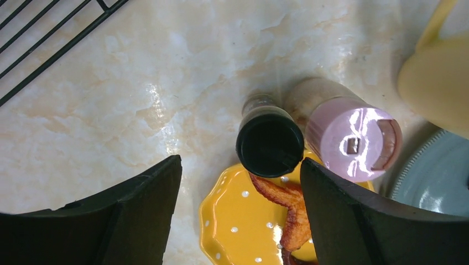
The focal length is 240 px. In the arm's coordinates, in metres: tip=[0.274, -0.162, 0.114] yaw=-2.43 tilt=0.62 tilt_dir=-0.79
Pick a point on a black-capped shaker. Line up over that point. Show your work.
Black-capped shaker: pixel (269, 141)
Where the gripper would land: (238, 163)
Gap right in the picture ≈ 0.019 m
Gap up in the picture ≈ 0.016 m
Picture right, in the arm's axes = (cos(yaw), sin(yaw)) = (cos(-2.43), sin(-2.43)) = (-0.757, -0.653)
Picture up, in the arm's axes = (-sin(yaw), cos(yaw)) = (0.653, -0.757)
Move = gap right × picture right + gap up × picture up = 0.019 × (-0.757, -0.653) + 0.016 × (0.653, -0.757) = (-0.004, -0.025) m
Target = tip + move = (0.274, -0.162) + (-0.004, -0.025) = (0.270, -0.187) m
Distance to move = √((-0.004)² + (-0.025)²) = 0.025 m
Already lined up (within 0.02 m)? 0.025 ≥ 0.02, so no
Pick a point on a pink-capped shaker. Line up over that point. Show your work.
Pink-capped shaker: pixel (354, 143)
Where the gripper would land: (238, 163)
Gap right in the picture ≈ 0.067 m
Gap up in the picture ≈ 0.016 m
Picture right, in the arm's axes = (cos(yaw), sin(yaw)) = (cos(-2.43), sin(-2.43)) = (-0.757, -0.653)
Picture up, in the arm's axes = (-sin(yaw), cos(yaw)) = (0.653, -0.757)
Move = gap right × picture right + gap up × picture up = 0.067 × (-0.757, -0.653) + 0.016 × (0.653, -0.757) = (-0.040, -0.056) m
Target = tip + move = (0.274, -0.162) + (-0.040, -0.056) = (0.234, -0.218) m
Distance to move = √((-0.040)² + (-0.056)²) = 0.069 m
Already lined up (within 0.02 m)? 0.069 ≥ 0.02, so no
